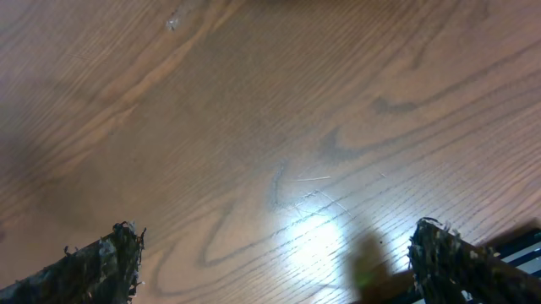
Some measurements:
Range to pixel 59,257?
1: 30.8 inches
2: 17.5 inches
2
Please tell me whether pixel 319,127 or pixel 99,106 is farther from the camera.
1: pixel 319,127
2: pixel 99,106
2
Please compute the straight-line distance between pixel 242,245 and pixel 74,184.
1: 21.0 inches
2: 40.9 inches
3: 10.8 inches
3
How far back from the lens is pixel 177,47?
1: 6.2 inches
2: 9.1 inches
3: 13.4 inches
3
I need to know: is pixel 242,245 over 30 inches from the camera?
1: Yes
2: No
2
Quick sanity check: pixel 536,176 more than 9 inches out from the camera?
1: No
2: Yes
2
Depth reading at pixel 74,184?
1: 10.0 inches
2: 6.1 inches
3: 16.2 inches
3
